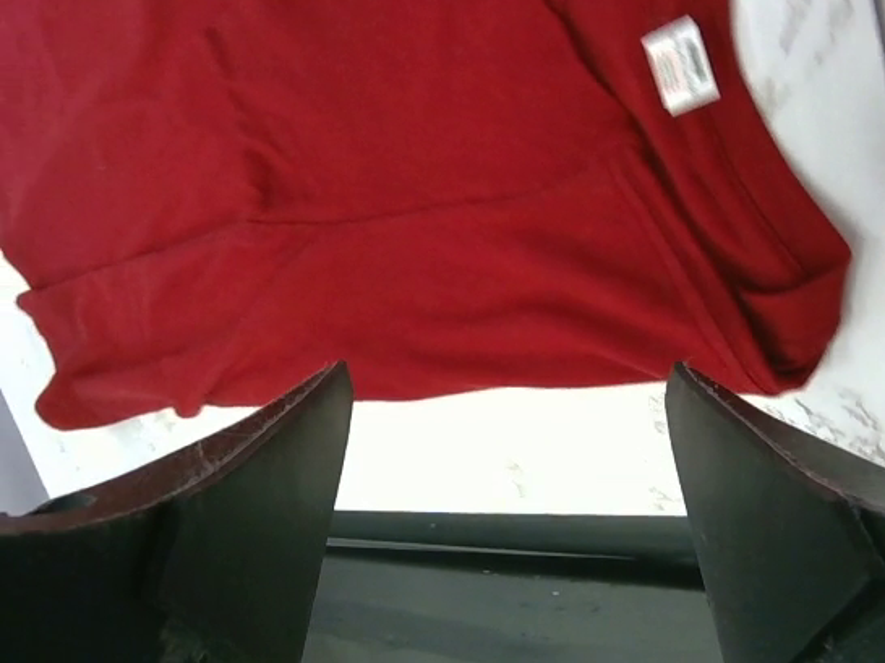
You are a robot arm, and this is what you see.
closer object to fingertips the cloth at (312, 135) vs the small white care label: the small white care label
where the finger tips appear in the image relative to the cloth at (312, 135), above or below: below
